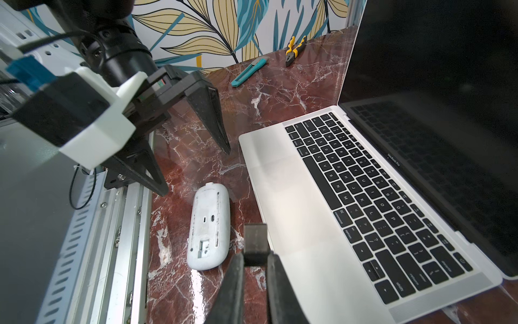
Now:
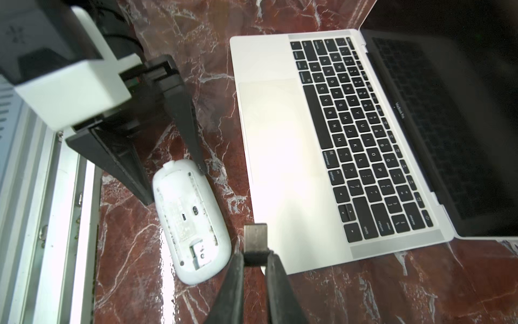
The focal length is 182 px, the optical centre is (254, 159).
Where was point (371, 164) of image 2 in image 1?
[383, 214]
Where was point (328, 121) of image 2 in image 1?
[331, 183]
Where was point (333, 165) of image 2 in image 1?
[346, 223]
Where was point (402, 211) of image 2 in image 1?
[432, 258]
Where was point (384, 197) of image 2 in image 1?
[406, 246]
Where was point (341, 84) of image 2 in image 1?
[335, 149]
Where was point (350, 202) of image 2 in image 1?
[373, 257]
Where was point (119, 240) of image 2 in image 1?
out of view
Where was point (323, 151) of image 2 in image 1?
[333, 211]
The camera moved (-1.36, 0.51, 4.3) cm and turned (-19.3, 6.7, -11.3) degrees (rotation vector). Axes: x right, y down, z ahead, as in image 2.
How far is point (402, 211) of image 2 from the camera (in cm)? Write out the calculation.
Same point in image 1: (432, 258)
Lens distortion: small, but non-square pixels can throw off triangulation
Depth by eye ~ 20.2 cm
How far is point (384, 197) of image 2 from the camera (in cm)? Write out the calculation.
Same point in image 1: (406, 246)
Lens distortion: small, but non-square pixels can throw off triangulation
Depth by eye ~ 20.7 cm
